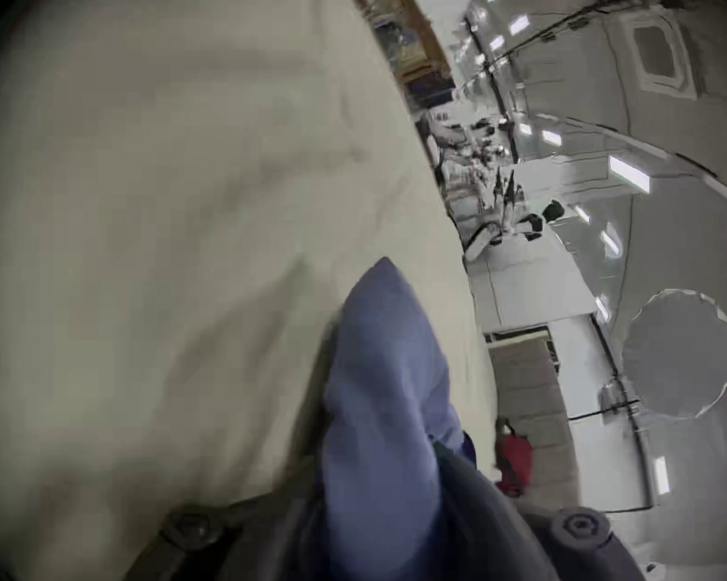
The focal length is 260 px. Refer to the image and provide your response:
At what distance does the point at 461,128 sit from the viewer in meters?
3.005

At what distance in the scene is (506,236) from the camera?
2275mm

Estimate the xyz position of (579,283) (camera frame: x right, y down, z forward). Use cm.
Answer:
(260.5, -14.8, 240.3)

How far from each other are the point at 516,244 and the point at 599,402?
537.5 centimetres

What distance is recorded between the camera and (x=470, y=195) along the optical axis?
3.516 metres

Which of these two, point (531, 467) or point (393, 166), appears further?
point (531, 467)

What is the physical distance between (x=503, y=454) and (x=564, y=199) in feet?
20.323

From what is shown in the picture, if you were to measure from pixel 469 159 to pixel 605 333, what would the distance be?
6479 millimetres

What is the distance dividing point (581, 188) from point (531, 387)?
19.567 feet

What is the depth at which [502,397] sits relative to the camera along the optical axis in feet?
3.363

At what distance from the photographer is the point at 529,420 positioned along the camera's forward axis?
86.3 cm

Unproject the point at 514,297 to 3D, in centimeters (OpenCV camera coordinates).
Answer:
(185.2, 6.7, 280.6)

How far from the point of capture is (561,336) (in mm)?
6092

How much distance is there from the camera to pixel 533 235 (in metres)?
2.225

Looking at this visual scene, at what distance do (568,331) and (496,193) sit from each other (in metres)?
6.392

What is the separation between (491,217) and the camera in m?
2.406

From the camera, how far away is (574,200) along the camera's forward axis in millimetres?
4395

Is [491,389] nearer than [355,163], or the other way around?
[355,163]

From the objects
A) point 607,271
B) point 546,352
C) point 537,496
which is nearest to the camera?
point 537,496

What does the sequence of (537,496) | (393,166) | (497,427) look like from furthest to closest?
(497,427), (537,496), (393,166)

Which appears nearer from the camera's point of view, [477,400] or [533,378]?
[477,400]

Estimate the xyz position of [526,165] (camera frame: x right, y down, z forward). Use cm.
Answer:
(349.4, -286.6, 453.6)

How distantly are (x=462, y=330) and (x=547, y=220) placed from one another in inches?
92.84
